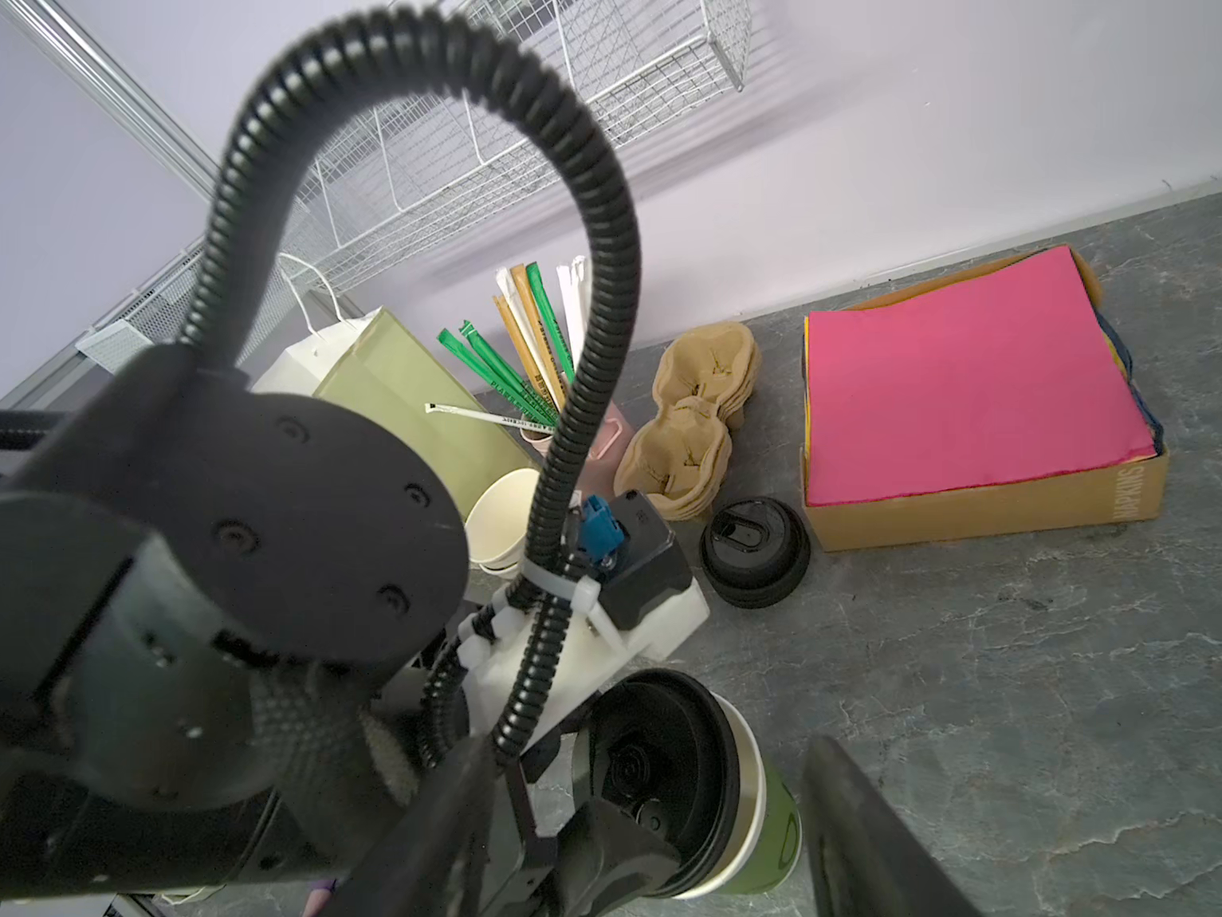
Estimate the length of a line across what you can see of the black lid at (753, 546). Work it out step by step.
Physical size ≈ 8.2 cm
Opposite edges: (728, 505), (783, 597)
Size in the image = sqrt((783 - 728)^2 + (597 - 505)^2) = 107 px
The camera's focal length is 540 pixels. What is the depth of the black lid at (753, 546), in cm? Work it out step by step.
Distance = focal length * physical size / size in the image = 540 * 8.2 / 107 = 41.4 cm
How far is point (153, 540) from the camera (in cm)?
8.0
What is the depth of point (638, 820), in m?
0.074
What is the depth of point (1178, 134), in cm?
45.9
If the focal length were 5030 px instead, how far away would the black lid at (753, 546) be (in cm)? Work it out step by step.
Distance = focal length * physical size / size in the image = 5030 * 8.2 / 107 = 385.5 cm
